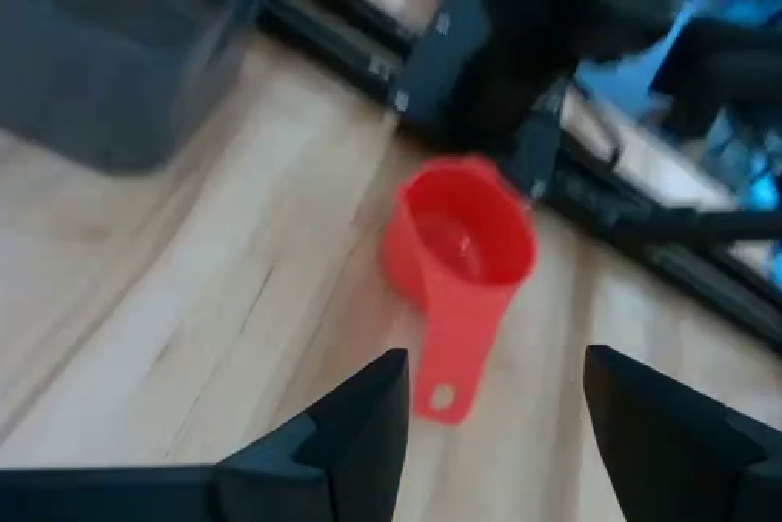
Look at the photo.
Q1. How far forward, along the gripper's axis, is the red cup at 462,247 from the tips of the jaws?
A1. Approximately 196 mm.

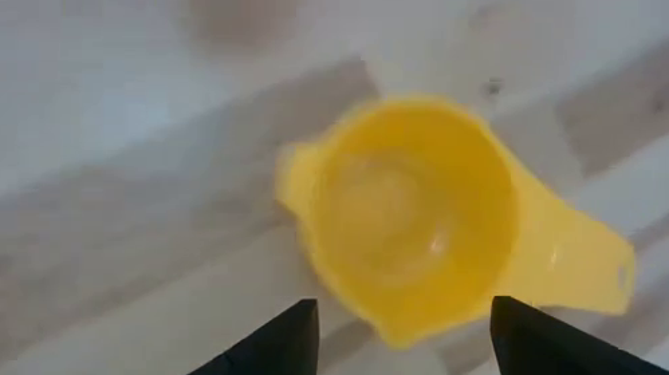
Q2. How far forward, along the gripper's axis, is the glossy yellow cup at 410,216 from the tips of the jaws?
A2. Approximately 61 mm.

